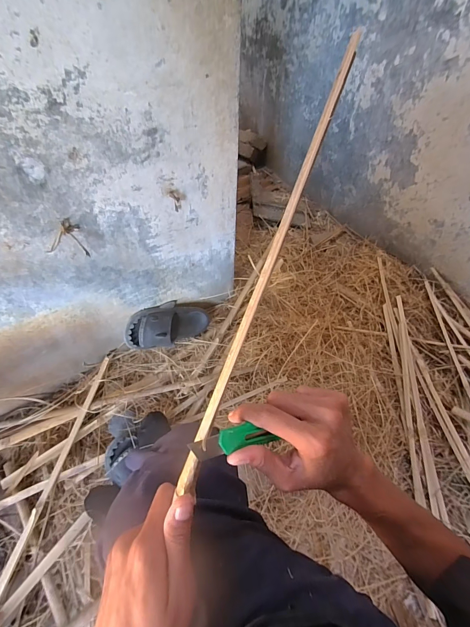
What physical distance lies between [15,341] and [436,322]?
1.247m

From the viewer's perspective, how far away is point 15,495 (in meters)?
0.795

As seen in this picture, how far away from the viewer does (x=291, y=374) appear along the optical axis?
98.0 centimetres

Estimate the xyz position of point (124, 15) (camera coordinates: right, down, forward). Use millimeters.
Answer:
(-163, -441, 463)

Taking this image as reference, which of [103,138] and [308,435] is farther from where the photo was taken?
[103,138]

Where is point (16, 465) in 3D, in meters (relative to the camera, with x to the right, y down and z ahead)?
(-0.623, 0.435, 0.893)

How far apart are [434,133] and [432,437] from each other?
0.930 m

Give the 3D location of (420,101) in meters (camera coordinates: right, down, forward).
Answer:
(0.586, -0.668, 0.987)

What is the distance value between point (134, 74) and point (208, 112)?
16.2cm

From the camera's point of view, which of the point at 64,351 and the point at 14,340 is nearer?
the point at 14,340

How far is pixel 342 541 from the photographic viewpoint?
0.772 metres

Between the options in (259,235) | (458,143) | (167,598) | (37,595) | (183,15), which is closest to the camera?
(167,598)

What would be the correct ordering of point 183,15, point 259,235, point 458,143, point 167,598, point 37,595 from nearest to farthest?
1. point 167,598
2. point 183,15
3. point 37,595
4. point 458,143
5. point 259,235

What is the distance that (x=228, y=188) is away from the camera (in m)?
0.809

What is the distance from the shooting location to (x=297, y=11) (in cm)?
121.5

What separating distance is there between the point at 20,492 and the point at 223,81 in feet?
3.557

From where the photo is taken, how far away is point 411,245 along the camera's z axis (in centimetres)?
121.5

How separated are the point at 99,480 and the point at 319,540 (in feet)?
1.977

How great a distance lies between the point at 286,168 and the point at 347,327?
38.78 inches

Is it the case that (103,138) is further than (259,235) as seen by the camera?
No

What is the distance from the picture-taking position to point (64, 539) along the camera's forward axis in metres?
0.784

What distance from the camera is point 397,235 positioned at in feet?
4.095

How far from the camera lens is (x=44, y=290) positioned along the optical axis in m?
0.725
